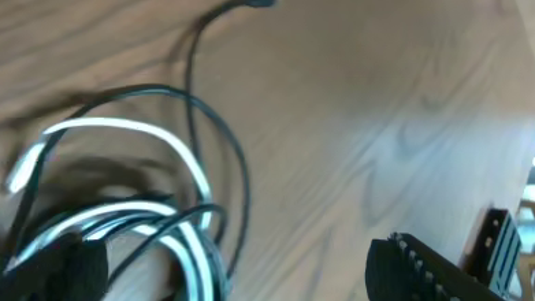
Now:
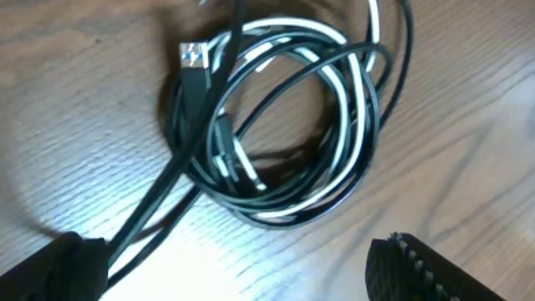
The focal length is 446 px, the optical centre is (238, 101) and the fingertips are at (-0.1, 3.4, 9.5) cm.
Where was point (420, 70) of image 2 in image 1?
[261, 199]
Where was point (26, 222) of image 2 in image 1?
out of view
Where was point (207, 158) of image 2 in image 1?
out of view
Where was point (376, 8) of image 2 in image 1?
[200, 170]
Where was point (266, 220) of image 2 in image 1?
out of view
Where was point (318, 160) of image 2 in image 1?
out of view
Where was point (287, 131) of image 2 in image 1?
out of view
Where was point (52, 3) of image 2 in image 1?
out of view
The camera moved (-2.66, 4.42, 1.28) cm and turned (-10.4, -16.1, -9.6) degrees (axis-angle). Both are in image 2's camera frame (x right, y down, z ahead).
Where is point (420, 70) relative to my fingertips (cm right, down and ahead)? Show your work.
Match in image 1: (261, 199)
Lens distortion: small
With the camera's turn undone = (261, 199) rotated by (10.4, 16.1, 9.6) degrees = (379, 132)
Parallax in y = 132 − 70 = 62 px
Pixels from centre = 132 − 101 = 31 px
Depth = (focal length × move down − pixels from centre × move ahead) ÷ parallax = (446 × 4.42 − 31 × 1.28) ÷ 62 = (1971.32 − 39.68) ÷ 62 = 1931.64 ÷ 62 = 31.2 cm
Right of the camera = (x − centre x) × depth ÷ focal length = (420 − 238) × 31.2 ÷ 446 = 12.7 cm
Down from the camera = (y − centre y) × depth ÷ focal length = (70 − 101) × 31.2 ÷ 446 = -2.2 cm
Offset = (right, down, depth) − fingertips = (12.7, -2.2, 31.2) − (-0.1, 3.4, 9.5) = (12.8, -5.6, 21.7) cm
If I closed now, would that point be between the fingertips? no
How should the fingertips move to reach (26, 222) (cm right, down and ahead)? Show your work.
Match in image 1: out of view, so can't triangulate
Estimated depth ≈ 21.2 cm
Right of the camera = (x − centre x) × depth ÷ focal length = (26 − 238) × 21.2 ÷ 446 = -10.1 cm
Down from the camera = (y − centre y) × depth ÷ focal length = (222 − 101) × 21.2 ÷ 446 = 5.8 cm
Offset = (right, down, depth) − fingertips = (-10.1, 5.8, 21.2) − (-0.1, 3.4, 9.5) = (-10.0, 2.4, 11.7) cm
If I closed now, would that point be between the fingertips? no
